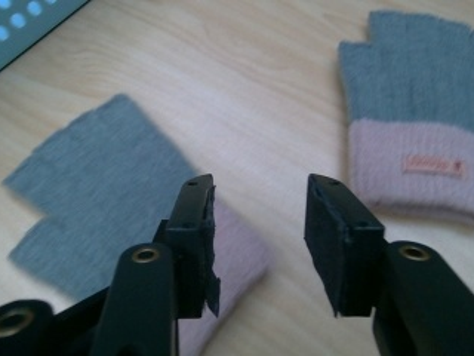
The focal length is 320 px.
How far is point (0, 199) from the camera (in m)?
0.197
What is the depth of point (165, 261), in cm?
6.6
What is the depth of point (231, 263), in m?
0.159
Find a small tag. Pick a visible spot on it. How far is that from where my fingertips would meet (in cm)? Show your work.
Where the fingertips would meet: at (259, 196), depth: about 11.2 cm
Small tag: at (431, 165), depth: about 17.7 cm
Forward = object depth - fingertip depth = 17.7 - 11.2 = 6.5 cm
Right of the fingertips: about 10.1 cm
Down from the fingertips: about -1.3 cm
Straight-line distance = sqrt(forward^2 + right^2 + down^2) = sqrt(6.5^2 + 10.1^2 + (-1.3)^2) = 12.1 cm
